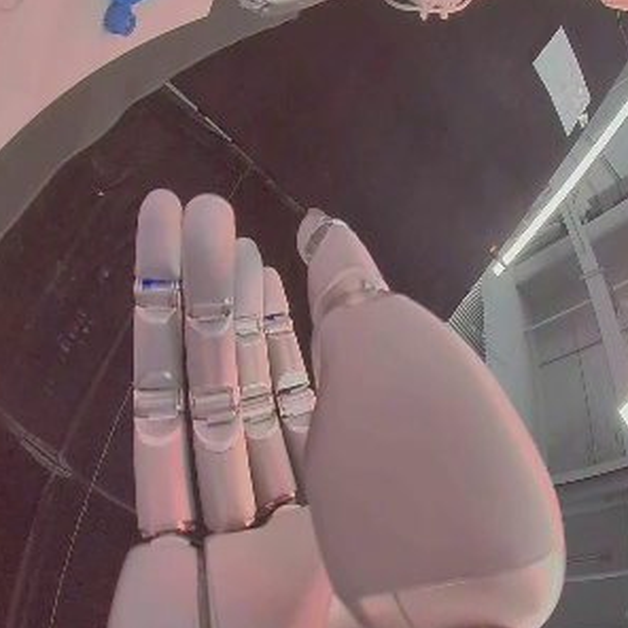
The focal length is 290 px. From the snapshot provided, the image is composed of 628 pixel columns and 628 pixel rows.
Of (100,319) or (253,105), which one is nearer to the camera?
(100,319)

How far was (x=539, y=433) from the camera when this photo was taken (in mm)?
2048

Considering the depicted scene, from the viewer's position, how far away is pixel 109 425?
1.821 feet

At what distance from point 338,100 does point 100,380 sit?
845 mm

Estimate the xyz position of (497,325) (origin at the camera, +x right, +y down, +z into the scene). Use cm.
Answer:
(144.0, 6.4, 195.7)

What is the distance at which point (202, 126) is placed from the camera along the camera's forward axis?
2.531 ft

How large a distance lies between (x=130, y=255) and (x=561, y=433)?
3.151m

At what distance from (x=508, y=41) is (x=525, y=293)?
2718mm

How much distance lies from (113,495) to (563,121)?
1.679 metres

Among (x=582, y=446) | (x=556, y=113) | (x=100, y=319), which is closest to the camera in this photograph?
(x=100, y=319)

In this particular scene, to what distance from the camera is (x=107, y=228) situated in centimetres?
60.7

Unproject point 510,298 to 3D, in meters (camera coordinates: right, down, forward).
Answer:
(1.918, -0.144, 2.389)

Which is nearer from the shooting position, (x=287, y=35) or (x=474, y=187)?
(x=287, y=35)

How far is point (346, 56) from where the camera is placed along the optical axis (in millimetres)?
685

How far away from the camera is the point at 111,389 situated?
57.0 centimetres

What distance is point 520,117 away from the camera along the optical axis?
736 mm

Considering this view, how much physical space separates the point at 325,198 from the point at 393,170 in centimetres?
22.7

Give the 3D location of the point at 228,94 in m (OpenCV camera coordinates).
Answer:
(-0.263, -0.510, 0.736)

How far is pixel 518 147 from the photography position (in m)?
0.785

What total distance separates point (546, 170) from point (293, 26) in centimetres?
97.8

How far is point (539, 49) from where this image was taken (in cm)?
61.7

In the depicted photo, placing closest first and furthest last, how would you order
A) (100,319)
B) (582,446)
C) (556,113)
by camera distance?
(100,319)
(556,113)
(582,446)

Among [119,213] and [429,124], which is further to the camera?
[429,124]
